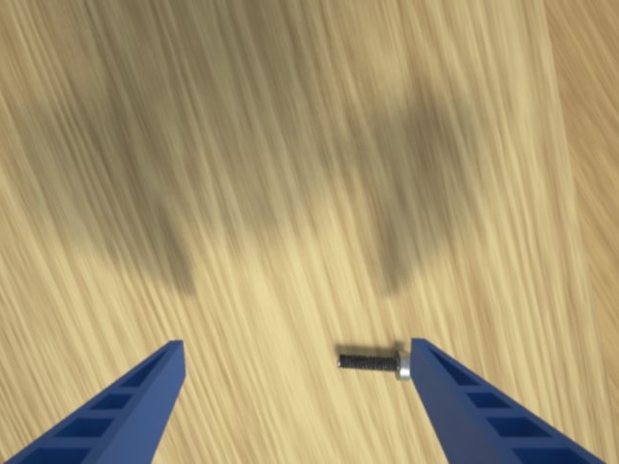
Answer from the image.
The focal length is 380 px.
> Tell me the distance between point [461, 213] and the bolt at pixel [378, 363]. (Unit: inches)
Around 2.6 inches
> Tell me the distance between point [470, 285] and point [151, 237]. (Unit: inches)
Around 5.0 inches
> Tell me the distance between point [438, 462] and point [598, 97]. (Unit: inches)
Around 6.1 inches
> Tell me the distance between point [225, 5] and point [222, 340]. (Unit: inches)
Around 5.0 inches
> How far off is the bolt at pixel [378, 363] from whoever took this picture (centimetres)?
Around 15.0 centimetres
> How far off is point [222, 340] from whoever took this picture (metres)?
Around 0.156 metres
